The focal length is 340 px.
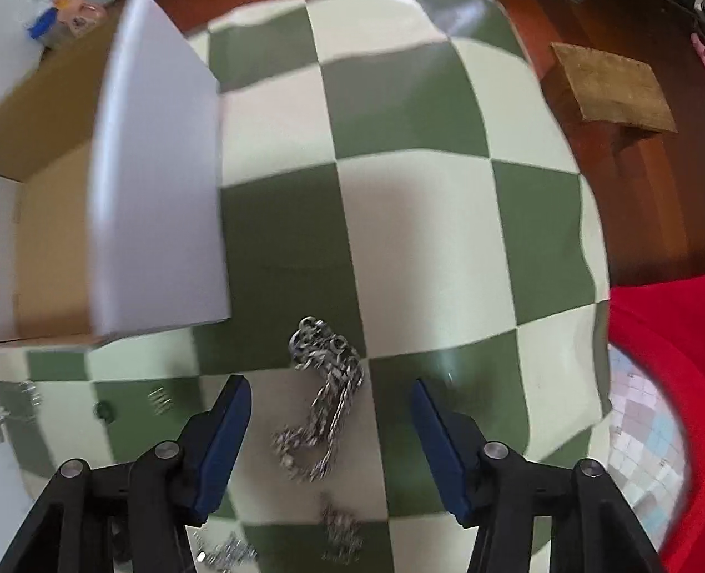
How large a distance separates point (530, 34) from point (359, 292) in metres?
0.90

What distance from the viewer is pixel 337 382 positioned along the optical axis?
0.13 metres

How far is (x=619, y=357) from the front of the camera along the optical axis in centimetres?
23.9

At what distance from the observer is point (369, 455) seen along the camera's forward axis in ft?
0.43

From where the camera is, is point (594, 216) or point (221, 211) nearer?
point (221, 211)

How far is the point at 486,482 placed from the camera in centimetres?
6.8

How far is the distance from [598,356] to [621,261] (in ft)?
2.01

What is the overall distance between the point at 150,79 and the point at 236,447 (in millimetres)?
121

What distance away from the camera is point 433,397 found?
0.10 metres

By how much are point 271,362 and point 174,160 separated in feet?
0.28

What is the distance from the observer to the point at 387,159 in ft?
0.44

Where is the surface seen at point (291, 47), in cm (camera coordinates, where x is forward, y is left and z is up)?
(17.1, 3.5, 14.7)

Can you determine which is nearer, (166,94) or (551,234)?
(166,94)

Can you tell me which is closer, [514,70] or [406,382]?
[406,382]

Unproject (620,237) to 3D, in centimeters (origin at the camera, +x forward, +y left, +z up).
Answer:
(58.3, -59.8, 11.2)

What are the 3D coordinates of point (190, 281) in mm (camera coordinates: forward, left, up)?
(103, 53, 2)

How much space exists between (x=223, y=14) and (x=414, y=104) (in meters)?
0.19

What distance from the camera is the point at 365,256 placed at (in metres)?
0.13

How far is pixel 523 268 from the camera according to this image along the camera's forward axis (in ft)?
0.49

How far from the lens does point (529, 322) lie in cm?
14.9

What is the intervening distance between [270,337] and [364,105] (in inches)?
4.37

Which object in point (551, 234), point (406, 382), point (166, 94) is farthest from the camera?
point (551, 234)

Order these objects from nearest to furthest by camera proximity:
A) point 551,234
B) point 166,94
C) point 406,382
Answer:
point 166,94 < point 406,382 < point 551,234
